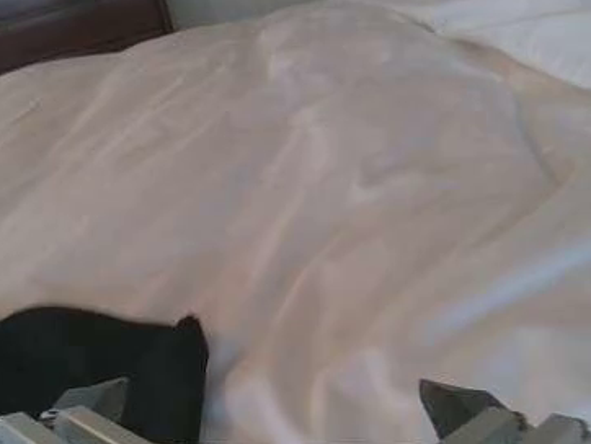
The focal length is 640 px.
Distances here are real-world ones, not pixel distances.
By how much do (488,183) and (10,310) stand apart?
335mm

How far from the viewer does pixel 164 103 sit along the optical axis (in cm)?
83.4

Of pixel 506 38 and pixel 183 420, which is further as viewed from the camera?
pixel 506 38

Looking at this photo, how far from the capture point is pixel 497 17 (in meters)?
0.743

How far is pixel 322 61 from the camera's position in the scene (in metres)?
0.800

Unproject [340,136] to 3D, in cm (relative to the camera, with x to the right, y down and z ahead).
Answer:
(3.9, -7.6, 58.1)

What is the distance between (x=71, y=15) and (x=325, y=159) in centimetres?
259.0

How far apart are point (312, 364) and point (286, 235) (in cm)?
14.8

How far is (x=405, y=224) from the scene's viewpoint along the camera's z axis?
420 mm

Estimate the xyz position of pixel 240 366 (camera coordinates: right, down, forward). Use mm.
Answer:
(-29, 75, 329)

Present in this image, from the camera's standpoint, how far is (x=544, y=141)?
53.1 centimetres

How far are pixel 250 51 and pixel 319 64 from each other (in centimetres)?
28.9

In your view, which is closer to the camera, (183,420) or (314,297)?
(183,420)

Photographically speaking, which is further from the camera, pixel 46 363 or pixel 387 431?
pixel 46 363

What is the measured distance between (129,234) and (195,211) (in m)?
0.056

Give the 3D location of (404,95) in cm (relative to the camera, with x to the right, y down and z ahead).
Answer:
(10.5, -12.3, 64.2)

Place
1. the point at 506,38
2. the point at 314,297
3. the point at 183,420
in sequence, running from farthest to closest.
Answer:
the point at 506,38 > the point at 314,297 > the point at 183,420

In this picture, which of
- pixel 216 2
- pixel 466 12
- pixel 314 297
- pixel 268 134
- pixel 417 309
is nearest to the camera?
pixel 417 309

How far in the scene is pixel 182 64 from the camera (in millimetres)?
1032

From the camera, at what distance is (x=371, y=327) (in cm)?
32.7

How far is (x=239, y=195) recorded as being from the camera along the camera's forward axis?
1.731ft

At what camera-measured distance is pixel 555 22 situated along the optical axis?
2.043 ft

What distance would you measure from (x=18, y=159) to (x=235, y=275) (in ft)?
1.486
